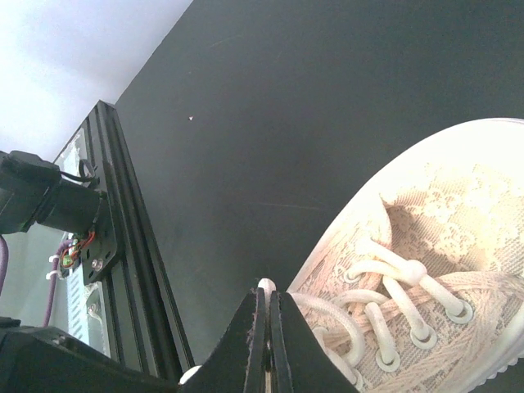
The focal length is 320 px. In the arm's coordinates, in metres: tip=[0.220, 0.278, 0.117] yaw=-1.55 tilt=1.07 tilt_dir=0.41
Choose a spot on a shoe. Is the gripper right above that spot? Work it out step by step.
Shoe: at (408, 290)
Going straight down, the gripper lands at: (332, 324)
Offset right in the picture ≈ 0.028 m
Offset up in the picture ≈ 0.011 m
Picture right, in the arm's axes = (cos(yaw), sin(yaw)) = (cos(-1.55), sin(-1.55)) = (0.021, -1.000)
Picture up, in the arm's axes = (-sin(yaw), cos(yaw)) = (1.000, 0.021)
Move = offset right * picture right + offset up * picture up = 0.028 * (0.021, -1.000) + 0.011 * (1.000, 0.021) = (0.012, -0.028) m
Goal = tip + move = (0.220, 0.278) + (0.012, -0.028) = (0.232, 0.250) m
Length of the move = sqrt(0.012^2 + (-0.028)^2) = 0.030 m
Lined up (within 0.02 m)? 0.030 >= 0.02, so no
